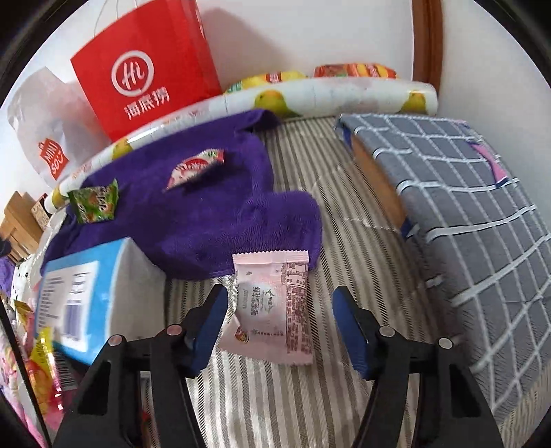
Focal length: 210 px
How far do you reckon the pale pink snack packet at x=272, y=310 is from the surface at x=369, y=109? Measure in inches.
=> 12 inches.
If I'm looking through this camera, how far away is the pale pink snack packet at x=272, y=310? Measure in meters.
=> 0.12 meters.
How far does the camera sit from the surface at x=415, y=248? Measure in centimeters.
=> 14 centimeters.
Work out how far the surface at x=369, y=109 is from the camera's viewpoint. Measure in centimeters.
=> 27 centimeters.
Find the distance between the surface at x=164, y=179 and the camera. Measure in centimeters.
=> 24 centimeters.
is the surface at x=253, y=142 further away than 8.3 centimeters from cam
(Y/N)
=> Y.
